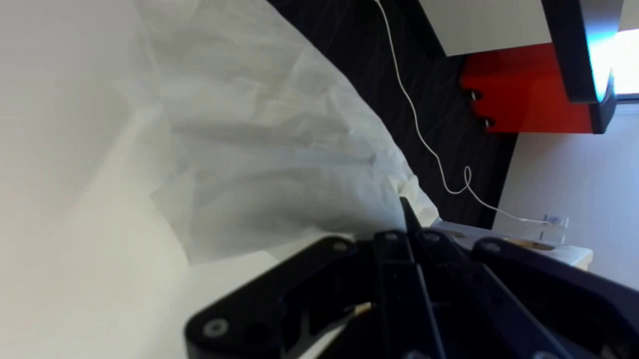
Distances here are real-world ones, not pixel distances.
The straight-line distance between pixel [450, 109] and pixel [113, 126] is 1894 mm.
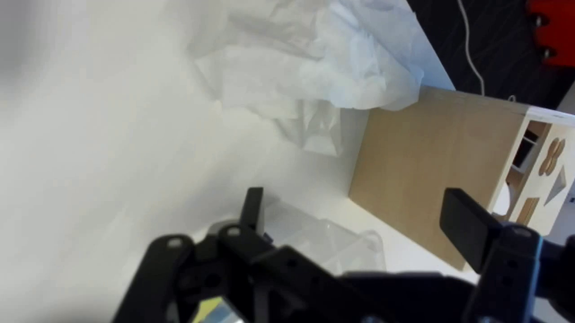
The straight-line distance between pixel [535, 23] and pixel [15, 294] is 2217 mm.
